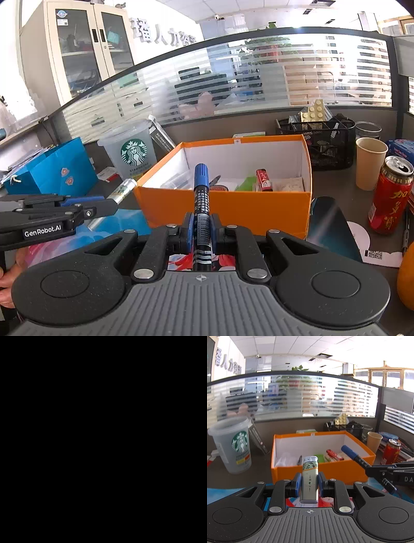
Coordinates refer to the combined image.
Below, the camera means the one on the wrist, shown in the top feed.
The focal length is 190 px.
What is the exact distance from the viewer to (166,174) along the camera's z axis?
0.422 m

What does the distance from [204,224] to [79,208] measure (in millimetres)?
117

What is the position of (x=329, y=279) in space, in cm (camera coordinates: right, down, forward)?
(4.2, 3.5, 4.5)

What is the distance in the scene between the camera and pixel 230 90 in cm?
49.7

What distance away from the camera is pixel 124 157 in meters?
0.473

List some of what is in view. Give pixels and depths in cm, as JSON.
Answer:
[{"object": "blue marker", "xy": [200, 207], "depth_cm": 13.5}]

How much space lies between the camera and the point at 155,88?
0.558m

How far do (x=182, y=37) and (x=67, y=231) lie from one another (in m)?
3.969

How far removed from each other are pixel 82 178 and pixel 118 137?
0.984 feet

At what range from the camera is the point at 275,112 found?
0.478 meters

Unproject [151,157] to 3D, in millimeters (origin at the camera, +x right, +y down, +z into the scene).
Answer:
(-133, -38, 520)

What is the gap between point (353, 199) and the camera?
0.288 metres

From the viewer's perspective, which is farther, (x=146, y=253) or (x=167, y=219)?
(x=167, y=219)

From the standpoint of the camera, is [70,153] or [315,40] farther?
[70,153]

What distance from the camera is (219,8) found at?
311.7 cm

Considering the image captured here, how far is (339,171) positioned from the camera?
378mm

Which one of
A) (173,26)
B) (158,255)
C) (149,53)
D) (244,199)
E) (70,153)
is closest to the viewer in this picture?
(158,255)

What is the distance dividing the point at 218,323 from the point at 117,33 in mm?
1675
